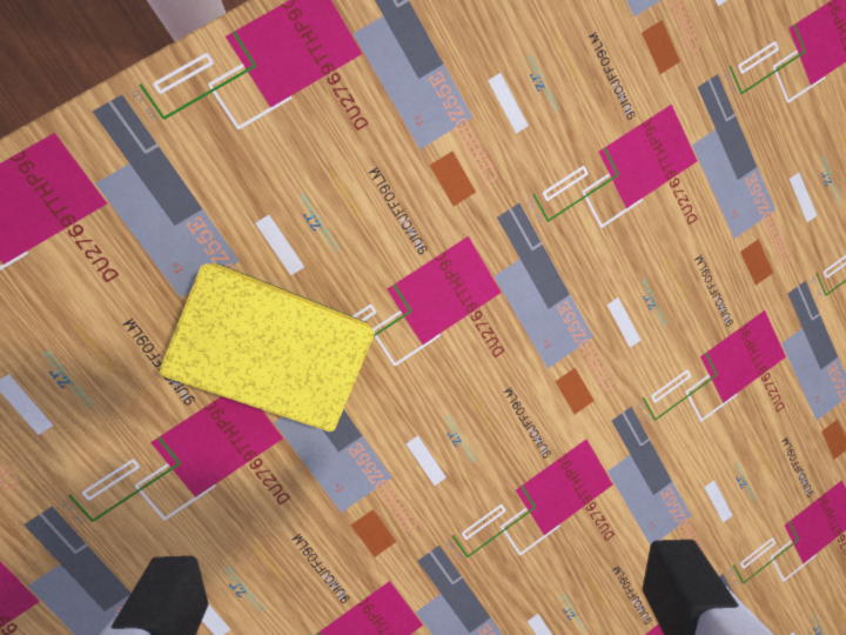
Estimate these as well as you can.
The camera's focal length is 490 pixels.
The sponge sits on which side of the fingers, left or right? Answer in a sentence.
Compared with the jaws, the sponge is off to the left.
I want to touch the surface at x=302, y=62. How should I move, in my own frame? Answer in a sentence.
The displacement from the fingertips to the surface at x=302, y=62 in the end-effector frame is 6.9 centimetres to the left, 12.3 centimetres up and 26.0 centimetres forward.
The distance from the gripper fingertips to the surface at x=440, y=335 is what? Answer in a sentence.
Measured from the fingertips, the surface at x=440, y=335 is 23.8 centimetres away.
How far are you from the surface at x=356, y=300? Measure from the fingertips. Answer in a sentence.
From the end effector fingertips to the surface at x=356, y=300 it is 23.4 centimetres.
Forward distance along the tool axis, fingertips to the sponge? Answer in a sentence.
Depth-wise, along the approach, the sponge lies in front of the fingers by 18.3 centimetres.
